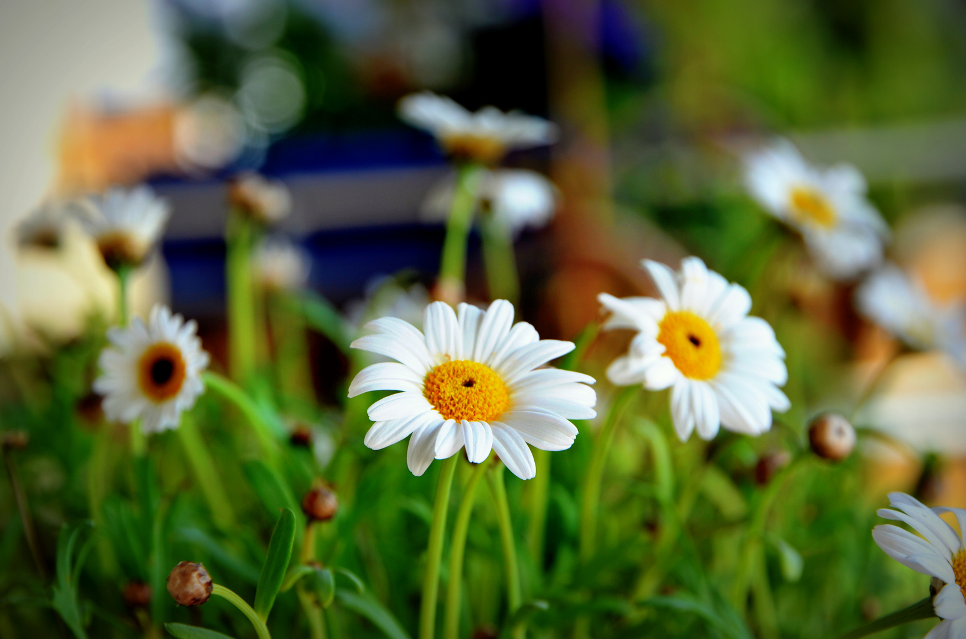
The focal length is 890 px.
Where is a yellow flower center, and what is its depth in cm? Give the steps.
Position in the image: (467, 391)
Opposite edges: (424, 382), (509, 402)
Apparent size = √((509 − 424)² + (402 − 382)²) = 87 px
Actual size ≈ 1.4 cm
Distance from the camera = focal length × actual size ÷ apparent size = 890 × 1.4 ÷ 87 = 14.3 cm
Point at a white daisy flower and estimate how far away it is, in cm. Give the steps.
Position in the image: (471, 388)
Opposite edges: (360, 373), (594, 403)
Apparent size = √((594 − 360)² + (403 − 373)²) = 236 px
Actual size ≈ 3.8 cm
Distance from the camera = focal length × actual size ÷ apparent size = 890 × 3.8 ÷ 236 = 14.3 cm
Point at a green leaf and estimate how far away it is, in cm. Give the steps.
Position in the image: (275, 562)
Opposite edges: (261, 617), (290, 510)
Apparent size = √((290 − 261)² + (617 − 510)²) = 111 px
Actual size ≈ 1.8 cm
Distance from the camera = focal length × actual size ÷ apparent size = 890 × 1.8 ÷ 111 = 14.4 cm
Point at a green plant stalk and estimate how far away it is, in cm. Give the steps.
Position in the image: (599, 473)
Opposite edges: (581, 562), (628, 386)
Apparent size = √((628 − 581)² + (562 − 386)²) = 182 px
Actual size ≈ 3.6 cm
Distance from the camera = focal length × actual size ÷ apparent size = 890 × 3.6 ÷ 182 = 17.6 cm
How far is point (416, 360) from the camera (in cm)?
14.8
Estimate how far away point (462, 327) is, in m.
0.152
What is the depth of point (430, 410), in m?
0.140
